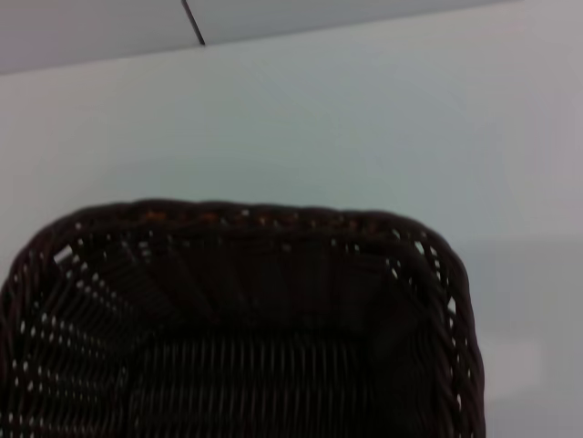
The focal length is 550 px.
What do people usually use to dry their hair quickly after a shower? A hair dryer
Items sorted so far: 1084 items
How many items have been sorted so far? 1084 items
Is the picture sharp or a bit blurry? A bit blurry
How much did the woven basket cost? The photo doesn't show what the basket cost, so I can't tell.
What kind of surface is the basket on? A plain white surface
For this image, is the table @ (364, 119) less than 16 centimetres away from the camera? no
